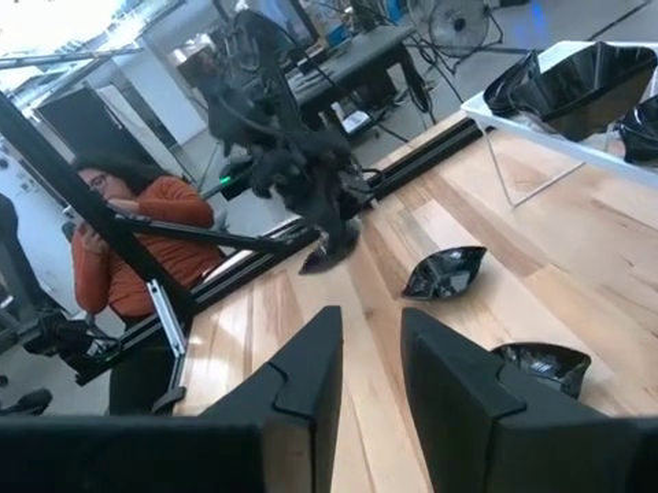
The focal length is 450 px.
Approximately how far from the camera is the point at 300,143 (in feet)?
1.974

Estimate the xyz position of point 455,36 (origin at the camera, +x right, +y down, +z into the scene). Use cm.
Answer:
(105.4, -174.8, 368.8)

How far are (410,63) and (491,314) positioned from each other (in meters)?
1.251

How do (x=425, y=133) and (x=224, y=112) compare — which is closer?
(x=224, y=112)

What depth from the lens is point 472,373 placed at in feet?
0.233

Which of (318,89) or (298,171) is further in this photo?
(318,89)

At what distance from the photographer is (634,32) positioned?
2.718 meters

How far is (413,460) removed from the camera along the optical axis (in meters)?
0.371

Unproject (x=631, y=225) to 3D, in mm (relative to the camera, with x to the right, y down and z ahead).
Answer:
(299, -21, 436)

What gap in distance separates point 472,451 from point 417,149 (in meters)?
0.790

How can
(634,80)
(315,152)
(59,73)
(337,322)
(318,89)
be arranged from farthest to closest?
(59,73), (318,89), (315,152), (634,80), (337,322)

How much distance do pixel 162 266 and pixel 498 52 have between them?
3.555 meters

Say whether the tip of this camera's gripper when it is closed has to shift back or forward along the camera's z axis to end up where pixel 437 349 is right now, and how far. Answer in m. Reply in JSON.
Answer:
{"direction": "back", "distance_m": 0.029}

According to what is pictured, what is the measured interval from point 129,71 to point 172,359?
463.6 cm

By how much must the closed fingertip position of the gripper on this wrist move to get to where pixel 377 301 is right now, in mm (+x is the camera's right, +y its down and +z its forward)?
(49, 49, 436)

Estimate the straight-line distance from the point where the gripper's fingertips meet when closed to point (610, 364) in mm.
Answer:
327

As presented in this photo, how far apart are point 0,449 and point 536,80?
0.432 m

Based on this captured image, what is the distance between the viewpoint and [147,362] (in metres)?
0.888

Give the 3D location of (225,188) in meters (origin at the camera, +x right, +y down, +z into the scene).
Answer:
(-0.290, -0.163, 1.250)

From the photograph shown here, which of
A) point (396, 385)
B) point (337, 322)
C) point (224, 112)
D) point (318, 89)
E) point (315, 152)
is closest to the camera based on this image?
point (337, 322)

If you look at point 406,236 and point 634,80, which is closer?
point 634,80

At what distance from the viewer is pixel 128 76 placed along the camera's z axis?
463.6 cm

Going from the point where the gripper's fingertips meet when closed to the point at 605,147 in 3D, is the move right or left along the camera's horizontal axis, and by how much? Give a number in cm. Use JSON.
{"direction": "right", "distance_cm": 19.3}

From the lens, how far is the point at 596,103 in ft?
1.065

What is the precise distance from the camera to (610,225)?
449 millimetres

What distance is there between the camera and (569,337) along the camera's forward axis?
1.250ft

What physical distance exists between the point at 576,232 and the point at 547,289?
82mm
